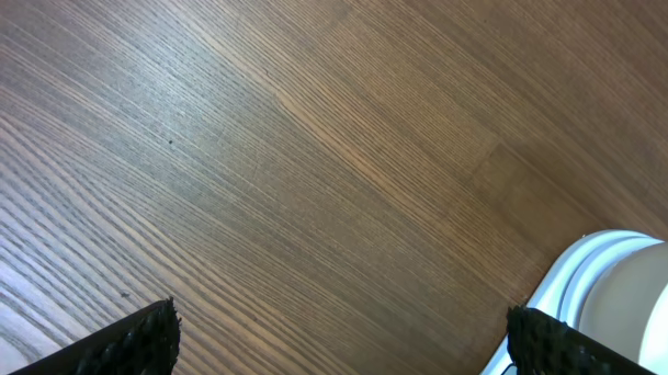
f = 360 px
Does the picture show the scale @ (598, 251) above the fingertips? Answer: Yes.
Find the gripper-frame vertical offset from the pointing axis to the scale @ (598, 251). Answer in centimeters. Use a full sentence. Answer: The up/down move of the end effector in its own frame that lines it up with the scale @ (598, 251) is 9cm down.
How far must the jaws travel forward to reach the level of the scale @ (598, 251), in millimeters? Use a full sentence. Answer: For the fingertips to be even with the scale @ (598, 251), the arm must advance 165mm.
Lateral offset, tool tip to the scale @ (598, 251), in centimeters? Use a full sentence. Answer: Laterally, the scale @ (598, 251) lies away from the gripper tips by 20cm to the right.
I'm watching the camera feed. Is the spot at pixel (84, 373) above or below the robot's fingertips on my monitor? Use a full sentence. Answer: The spot at pixel (84, 373) appears below the robot's fingertips in the picture.
